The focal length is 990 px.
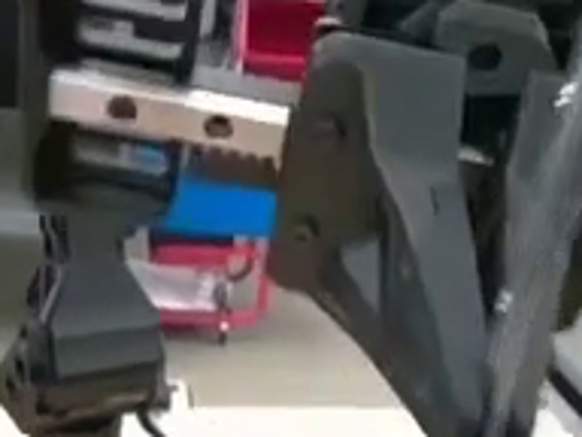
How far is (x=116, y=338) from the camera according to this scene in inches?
22.64

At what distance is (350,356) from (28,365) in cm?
208.9

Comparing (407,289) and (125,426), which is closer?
(407,289)

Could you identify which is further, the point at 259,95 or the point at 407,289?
the point at 259,95

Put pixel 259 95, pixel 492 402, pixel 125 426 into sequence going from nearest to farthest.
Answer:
pixel 492 402 < pixel 259 95 < pixel 125 426

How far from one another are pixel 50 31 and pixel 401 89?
0.072 m

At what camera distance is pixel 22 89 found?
8.07 inches

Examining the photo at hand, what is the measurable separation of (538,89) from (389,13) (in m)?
0.040

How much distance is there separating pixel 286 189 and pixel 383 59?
0.109ft

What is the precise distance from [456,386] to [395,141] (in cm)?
5.2

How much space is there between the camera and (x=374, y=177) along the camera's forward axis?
0.183m

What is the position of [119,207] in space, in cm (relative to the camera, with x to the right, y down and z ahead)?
(-3.9, -0.2, 22.9)

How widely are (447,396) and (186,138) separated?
0.278 ft

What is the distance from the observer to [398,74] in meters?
0.186

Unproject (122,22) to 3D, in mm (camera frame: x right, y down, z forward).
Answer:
(-34, -39, 205)

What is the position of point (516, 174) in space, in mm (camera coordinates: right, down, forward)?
(42, -8, 182)

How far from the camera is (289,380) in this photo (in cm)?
244.5

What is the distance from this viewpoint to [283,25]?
3489mm

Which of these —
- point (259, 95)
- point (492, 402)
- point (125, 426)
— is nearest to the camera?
point (492, 402)

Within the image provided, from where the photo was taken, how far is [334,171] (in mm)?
195

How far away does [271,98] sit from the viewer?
0.213 m

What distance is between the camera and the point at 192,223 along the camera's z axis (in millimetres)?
2590
